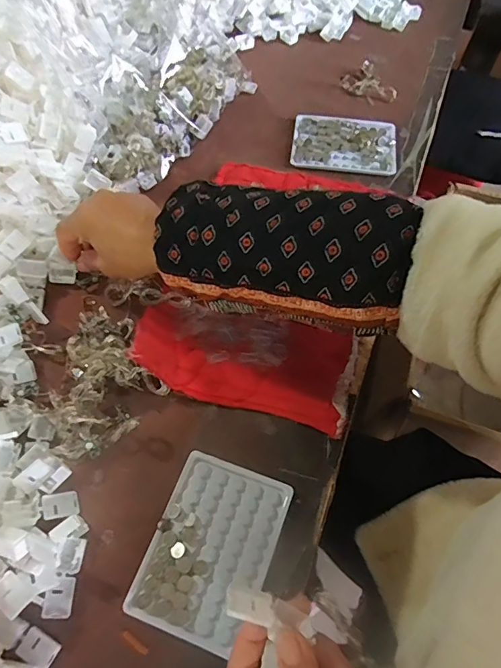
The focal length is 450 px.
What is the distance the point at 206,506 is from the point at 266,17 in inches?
27.98

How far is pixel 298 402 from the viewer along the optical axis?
1.343 feet

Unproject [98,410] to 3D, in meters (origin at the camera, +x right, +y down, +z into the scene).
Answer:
(-0.141, 0.071, 0.416)

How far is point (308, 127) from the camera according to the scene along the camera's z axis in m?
0.59

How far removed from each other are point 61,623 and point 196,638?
104 mm

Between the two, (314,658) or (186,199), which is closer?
(314,658)

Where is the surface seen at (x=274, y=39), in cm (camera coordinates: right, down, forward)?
(3.8, -45.3, 69.8)

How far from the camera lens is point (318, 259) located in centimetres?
31.3

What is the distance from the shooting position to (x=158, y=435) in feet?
1.33

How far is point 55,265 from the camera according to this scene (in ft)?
1.57

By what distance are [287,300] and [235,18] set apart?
583 mm

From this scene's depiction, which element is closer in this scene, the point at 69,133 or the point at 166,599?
the point at 166,599

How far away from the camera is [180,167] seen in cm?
56.6

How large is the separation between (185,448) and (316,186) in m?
0.33

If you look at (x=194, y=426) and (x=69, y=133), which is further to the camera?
(x=69, y=133)

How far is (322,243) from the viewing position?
12.22 inches

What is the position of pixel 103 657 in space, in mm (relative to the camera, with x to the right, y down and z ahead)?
(-107, 237, 325)

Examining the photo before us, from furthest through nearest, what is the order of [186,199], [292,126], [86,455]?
[292,126]
[86,455]
[186,199]

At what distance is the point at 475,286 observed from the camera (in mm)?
261

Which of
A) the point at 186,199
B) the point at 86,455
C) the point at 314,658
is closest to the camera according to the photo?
the point at 314,658

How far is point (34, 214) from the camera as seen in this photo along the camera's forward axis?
1.591 ft

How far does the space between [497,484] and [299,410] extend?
233mm

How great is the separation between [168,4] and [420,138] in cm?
41.3
